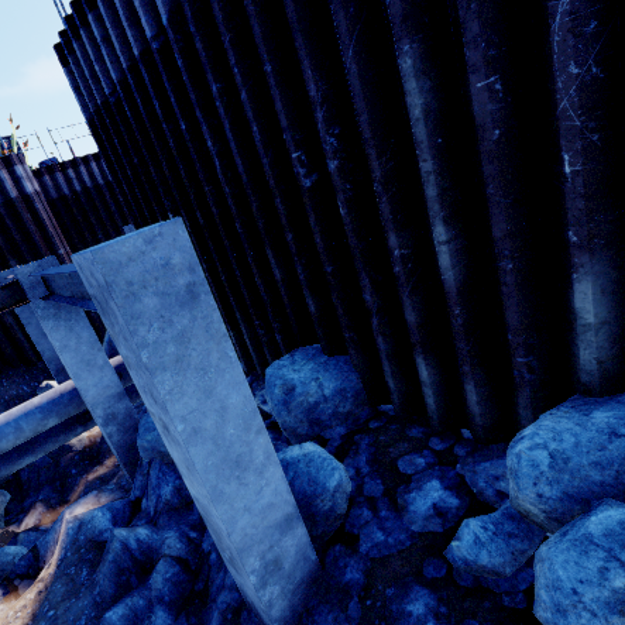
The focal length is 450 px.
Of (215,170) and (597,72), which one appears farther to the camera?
(215,170)

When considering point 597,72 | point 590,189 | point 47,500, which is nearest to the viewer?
point 597,72

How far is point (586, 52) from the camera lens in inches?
105

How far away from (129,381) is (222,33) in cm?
716

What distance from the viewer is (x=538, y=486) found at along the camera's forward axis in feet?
9.71

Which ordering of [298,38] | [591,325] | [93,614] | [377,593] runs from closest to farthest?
[591,325]
[377,593]
[298,38]
[93,614]

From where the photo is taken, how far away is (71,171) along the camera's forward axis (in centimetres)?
1895

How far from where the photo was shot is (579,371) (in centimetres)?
340

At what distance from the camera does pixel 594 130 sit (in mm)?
2795

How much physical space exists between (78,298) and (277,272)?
93.2 inches

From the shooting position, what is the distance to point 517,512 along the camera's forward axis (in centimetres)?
337

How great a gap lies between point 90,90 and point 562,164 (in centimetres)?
780

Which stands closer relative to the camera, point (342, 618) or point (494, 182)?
point (494, 182)

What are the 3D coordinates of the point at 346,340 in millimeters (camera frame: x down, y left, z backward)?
(351, -374, -5298)

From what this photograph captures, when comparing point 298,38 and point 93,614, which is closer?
point 298,38

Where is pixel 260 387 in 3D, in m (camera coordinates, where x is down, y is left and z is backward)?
(1.22, 0.86, -7.12)

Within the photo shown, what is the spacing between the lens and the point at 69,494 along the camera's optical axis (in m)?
9.46

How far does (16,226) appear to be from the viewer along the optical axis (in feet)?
47.5

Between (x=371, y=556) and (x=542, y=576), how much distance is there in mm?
1499

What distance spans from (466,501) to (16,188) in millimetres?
16375

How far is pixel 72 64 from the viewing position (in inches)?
305

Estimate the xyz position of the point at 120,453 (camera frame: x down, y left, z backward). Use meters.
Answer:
(2.48, 3.37, -7.48)

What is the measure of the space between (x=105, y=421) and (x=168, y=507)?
82.7 inches
